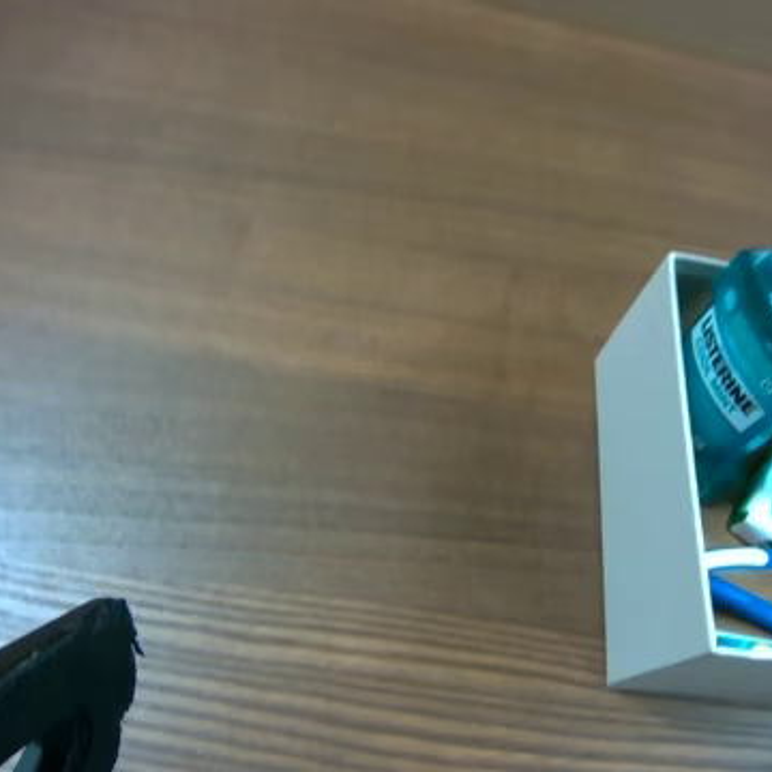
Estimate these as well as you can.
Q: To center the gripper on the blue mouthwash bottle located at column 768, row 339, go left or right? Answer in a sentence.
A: Relative to the end effector, the blue mouthwash bottle located at column 768, row 339 falls on the right.
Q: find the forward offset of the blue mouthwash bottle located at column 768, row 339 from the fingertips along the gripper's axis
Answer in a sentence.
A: The remaining forward travel before the fingers are even with the blue mouthwash bottle located at column 768, row 339 is 19.9 centimeters.
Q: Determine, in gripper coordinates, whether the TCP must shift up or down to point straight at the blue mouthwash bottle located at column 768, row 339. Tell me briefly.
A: It's down in the gripper's frame.
